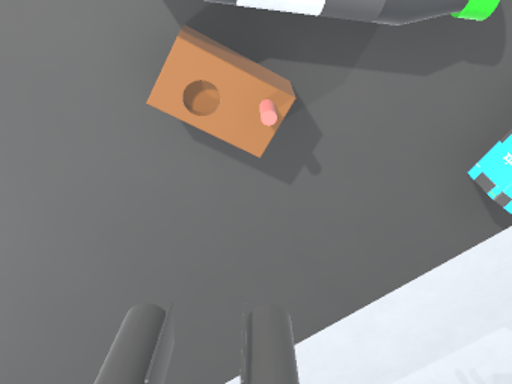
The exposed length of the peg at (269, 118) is 1.7 cm.
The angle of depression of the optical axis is 61 degrees.
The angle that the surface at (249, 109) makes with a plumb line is 90 degrees.
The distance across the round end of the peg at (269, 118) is 0.8 cm.
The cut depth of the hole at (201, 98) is 0.7 cm.
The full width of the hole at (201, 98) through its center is 1.9 cm.
